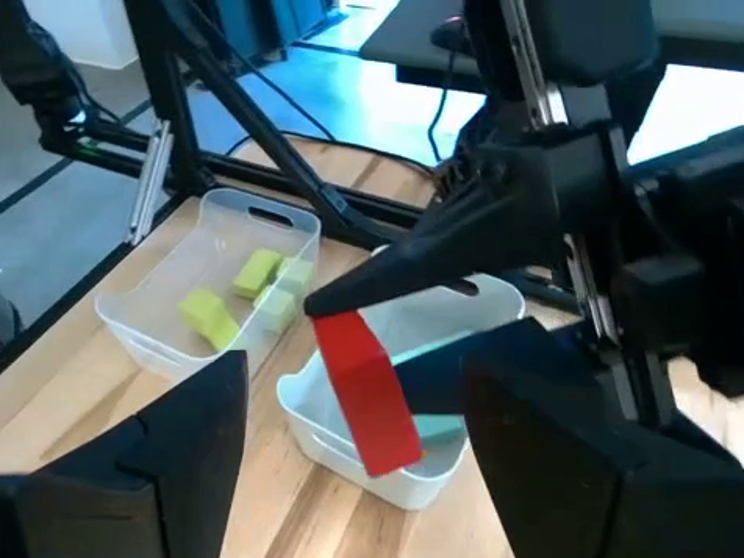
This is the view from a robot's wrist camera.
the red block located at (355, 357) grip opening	14 mm.
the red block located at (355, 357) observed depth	120 mm.
